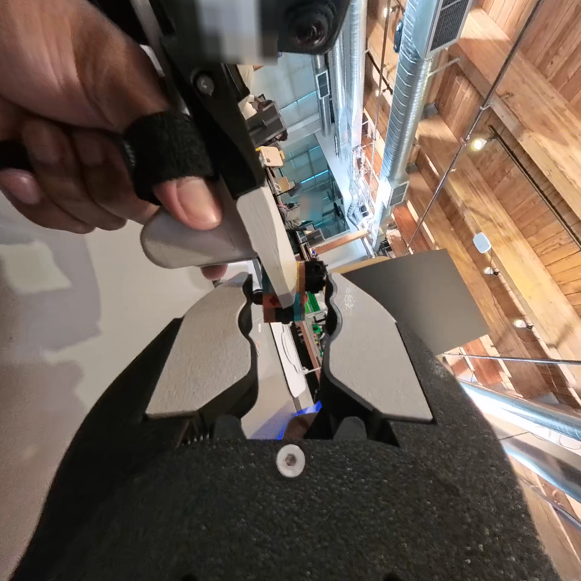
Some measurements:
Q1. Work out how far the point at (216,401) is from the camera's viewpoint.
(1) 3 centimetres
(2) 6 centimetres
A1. 2

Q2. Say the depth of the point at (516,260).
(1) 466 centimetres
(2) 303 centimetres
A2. 2

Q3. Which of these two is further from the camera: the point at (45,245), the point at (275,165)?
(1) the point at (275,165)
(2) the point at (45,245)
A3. 1

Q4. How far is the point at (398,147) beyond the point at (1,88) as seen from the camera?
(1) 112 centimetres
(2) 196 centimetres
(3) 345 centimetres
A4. 3

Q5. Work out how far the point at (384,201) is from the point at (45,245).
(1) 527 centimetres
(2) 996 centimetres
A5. 1

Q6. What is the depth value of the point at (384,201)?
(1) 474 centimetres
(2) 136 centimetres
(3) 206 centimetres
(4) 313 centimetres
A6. 1

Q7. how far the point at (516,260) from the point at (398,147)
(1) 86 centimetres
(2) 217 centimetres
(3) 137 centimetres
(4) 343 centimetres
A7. 2

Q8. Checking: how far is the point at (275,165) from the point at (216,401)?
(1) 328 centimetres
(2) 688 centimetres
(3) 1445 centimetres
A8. 1

